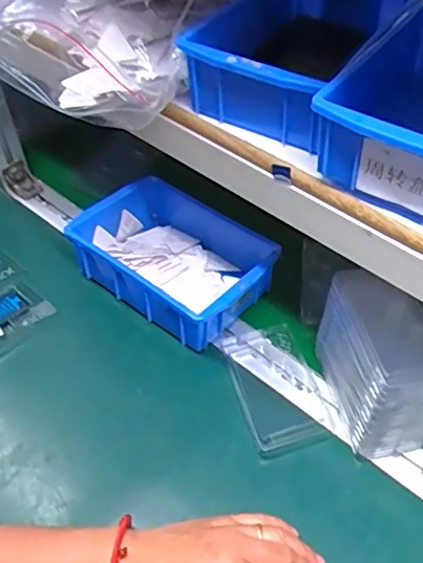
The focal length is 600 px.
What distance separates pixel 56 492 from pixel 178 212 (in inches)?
13.21

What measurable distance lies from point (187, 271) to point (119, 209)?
4.24 inches

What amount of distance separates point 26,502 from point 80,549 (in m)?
0.100

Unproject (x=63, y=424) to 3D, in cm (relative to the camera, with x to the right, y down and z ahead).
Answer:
(-13.6, 13.2, 57.4)

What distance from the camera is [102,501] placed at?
0.533 meters

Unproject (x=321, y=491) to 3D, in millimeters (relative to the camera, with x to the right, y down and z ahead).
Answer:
(94, 179, 508)

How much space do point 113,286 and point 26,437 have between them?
0.567 feet

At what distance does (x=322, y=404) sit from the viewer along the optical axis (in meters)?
0.577

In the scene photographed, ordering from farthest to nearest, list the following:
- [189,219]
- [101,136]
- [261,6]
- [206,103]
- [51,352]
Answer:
[101,136] → [189,219] → [51,352] → [261,6] → [206,103]

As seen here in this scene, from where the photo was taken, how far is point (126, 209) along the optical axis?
0.701m

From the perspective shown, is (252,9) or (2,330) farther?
(2,330)

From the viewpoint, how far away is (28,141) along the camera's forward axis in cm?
82.7

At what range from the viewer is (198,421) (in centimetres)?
56.2

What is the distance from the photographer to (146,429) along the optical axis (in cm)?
56.6

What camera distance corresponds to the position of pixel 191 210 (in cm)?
72.2

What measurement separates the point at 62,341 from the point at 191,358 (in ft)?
0.443

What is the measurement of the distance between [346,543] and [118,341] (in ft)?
0.960

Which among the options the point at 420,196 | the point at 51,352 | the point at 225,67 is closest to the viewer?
the point at 420,196

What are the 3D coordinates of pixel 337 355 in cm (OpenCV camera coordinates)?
(12.3, 7.3, 57.8)

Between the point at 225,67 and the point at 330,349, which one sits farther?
the point at 330,349

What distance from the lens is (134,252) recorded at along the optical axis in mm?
679

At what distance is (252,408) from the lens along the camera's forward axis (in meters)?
0.561

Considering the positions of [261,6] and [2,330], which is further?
[2,330]
